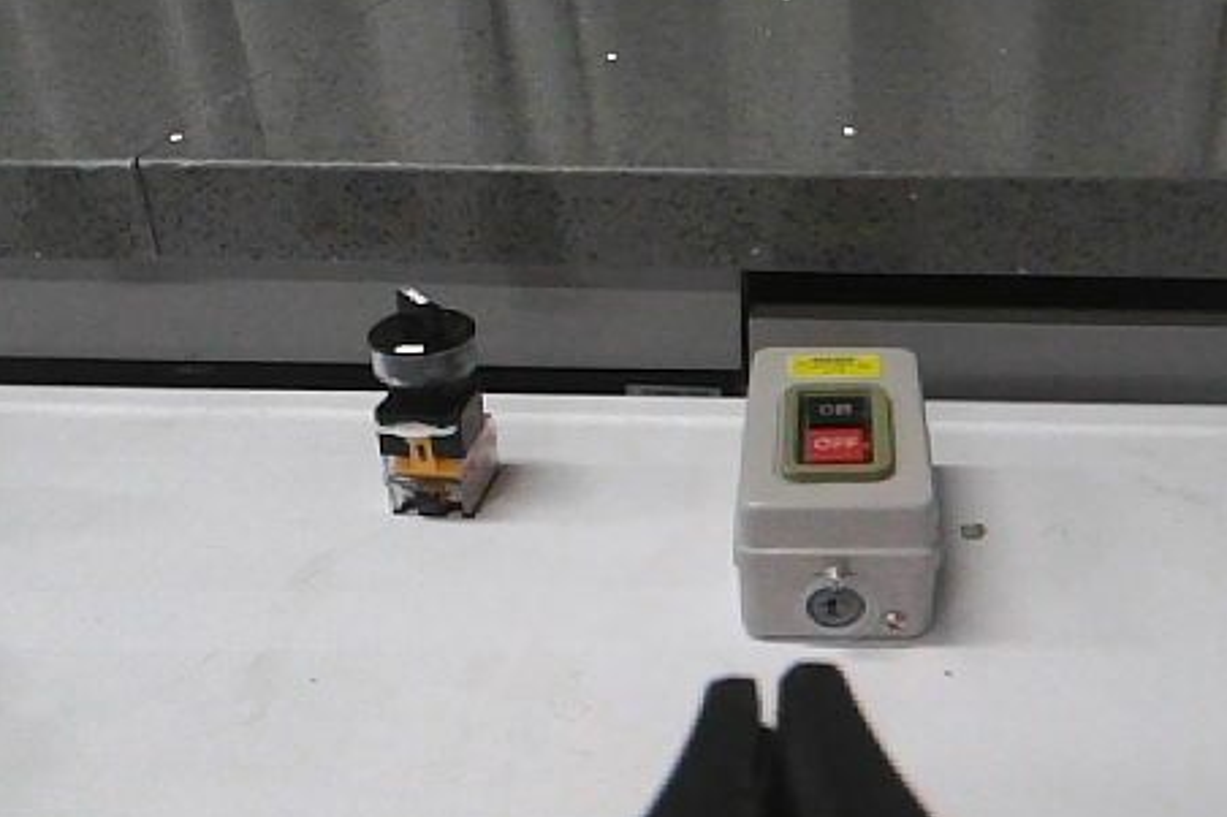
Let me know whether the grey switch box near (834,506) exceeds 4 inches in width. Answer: no
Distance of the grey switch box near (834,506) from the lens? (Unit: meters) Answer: roughly 0.372 meters
